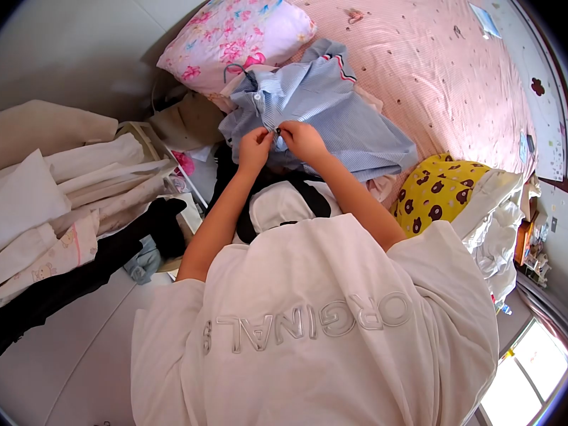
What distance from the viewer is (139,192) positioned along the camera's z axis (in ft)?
1.52

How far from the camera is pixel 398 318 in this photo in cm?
14.3

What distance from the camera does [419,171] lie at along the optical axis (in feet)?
2.06

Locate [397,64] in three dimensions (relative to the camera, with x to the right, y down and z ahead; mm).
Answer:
(421, -545, 577)

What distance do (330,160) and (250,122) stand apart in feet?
0.81

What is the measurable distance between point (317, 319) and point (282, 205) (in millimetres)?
216

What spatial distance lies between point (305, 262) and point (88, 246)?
1.051 feet

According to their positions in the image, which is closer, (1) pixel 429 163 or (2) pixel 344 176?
(2) pixel 344 176

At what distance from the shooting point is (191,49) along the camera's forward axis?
437mm

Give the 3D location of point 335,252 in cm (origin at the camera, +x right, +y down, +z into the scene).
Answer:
(4.9, 3.6, 19.9)

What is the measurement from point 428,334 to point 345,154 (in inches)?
18.24

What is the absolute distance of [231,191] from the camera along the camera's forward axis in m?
0.38

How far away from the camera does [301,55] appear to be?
55.3cm

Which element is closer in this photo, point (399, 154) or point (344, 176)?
point (344, 176)

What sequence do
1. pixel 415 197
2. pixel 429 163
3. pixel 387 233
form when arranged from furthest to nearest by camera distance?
pixel 429 163 > pixel 415 197 > pixel 387 233

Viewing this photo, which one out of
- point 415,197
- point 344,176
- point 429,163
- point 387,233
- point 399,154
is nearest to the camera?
point 387,233

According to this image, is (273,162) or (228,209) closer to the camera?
(228,209)

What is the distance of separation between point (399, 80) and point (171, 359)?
0.92 metres

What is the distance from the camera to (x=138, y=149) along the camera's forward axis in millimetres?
509

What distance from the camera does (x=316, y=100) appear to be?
0.47 m

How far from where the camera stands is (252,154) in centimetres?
39.9

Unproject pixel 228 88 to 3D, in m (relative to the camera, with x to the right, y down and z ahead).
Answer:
(-0.141, -0.331, 0.496)

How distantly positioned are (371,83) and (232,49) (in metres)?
0.45
